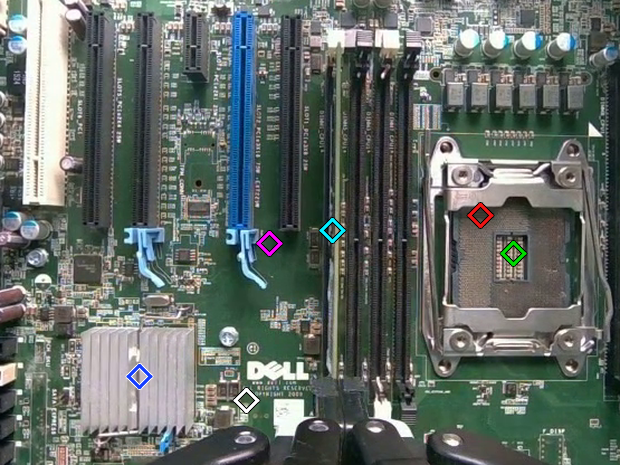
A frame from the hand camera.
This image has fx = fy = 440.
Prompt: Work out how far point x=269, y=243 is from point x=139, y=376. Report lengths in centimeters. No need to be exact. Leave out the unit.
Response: 8

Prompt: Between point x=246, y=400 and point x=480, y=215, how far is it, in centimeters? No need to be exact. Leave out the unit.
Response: 13

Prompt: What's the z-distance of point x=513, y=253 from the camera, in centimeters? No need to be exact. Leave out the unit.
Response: 19

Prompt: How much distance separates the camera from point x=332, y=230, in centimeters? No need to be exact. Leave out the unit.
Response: 18

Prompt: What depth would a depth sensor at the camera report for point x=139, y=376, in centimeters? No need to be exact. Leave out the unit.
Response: 18

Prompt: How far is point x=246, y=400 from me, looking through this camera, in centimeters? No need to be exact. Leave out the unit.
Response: 19

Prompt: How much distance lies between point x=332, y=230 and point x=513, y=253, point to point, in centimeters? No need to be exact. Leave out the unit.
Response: 8

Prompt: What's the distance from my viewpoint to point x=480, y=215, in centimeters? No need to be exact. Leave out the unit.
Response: 19

